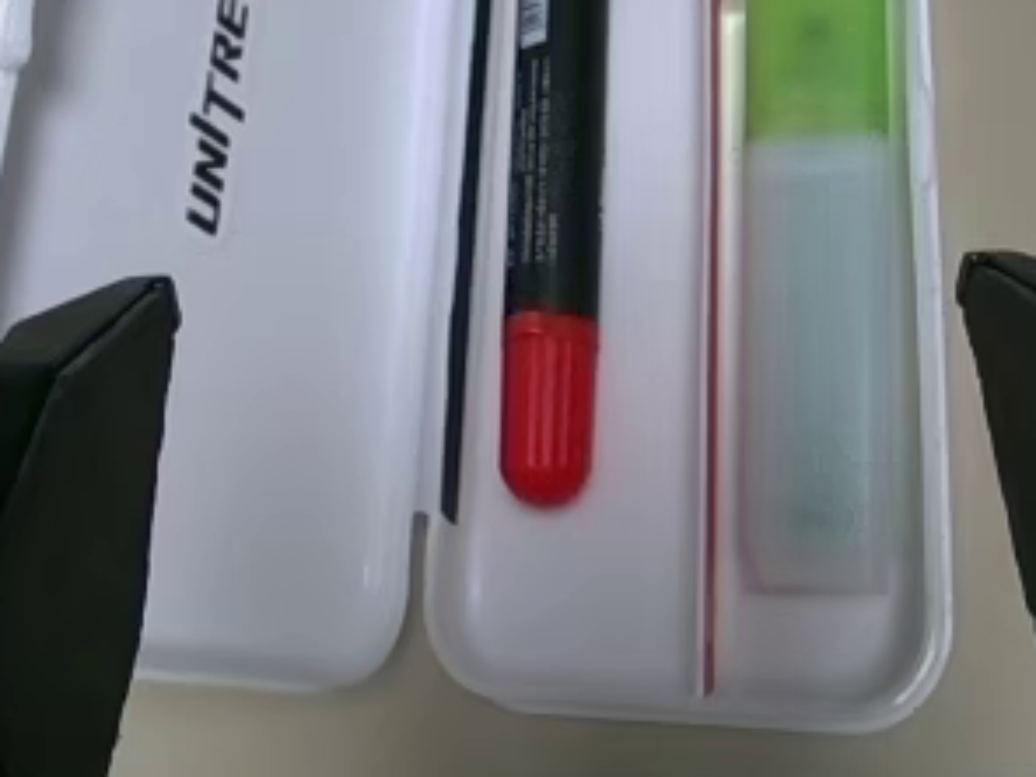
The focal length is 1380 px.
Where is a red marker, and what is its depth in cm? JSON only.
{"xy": [554, 215], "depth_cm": 25.3}
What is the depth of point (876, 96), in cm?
24.6
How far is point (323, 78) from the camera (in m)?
0.257
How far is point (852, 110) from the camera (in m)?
0.246
